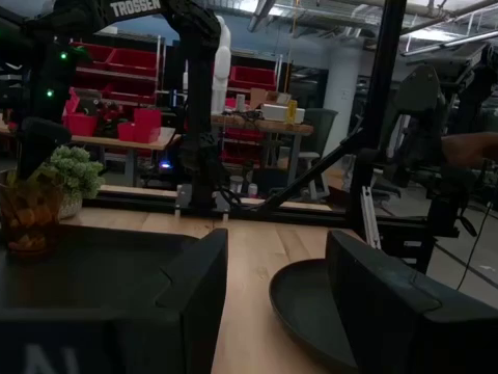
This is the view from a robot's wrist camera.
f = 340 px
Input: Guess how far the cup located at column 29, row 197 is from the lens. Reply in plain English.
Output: Its depth is about 48.8cm.
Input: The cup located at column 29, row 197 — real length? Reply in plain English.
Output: Estimated 12.0cm.
